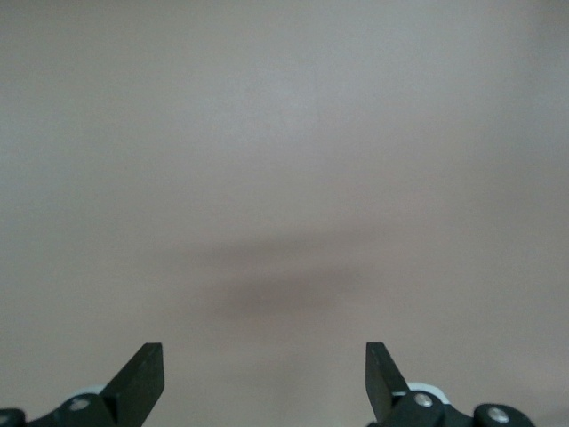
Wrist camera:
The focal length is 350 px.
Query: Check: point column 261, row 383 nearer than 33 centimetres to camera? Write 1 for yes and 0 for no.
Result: 0
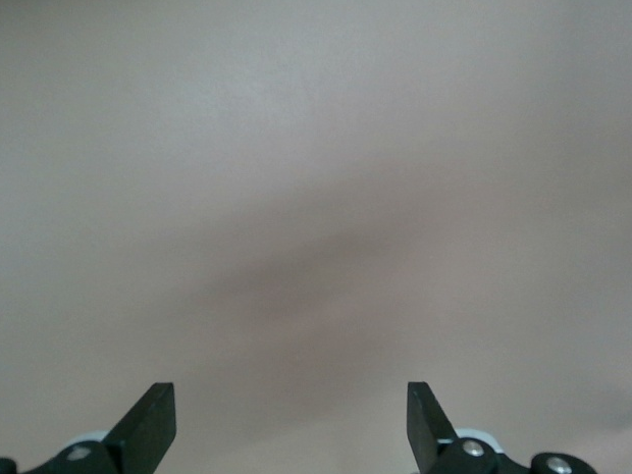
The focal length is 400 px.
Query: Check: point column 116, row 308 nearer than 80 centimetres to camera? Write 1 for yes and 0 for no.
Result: 1
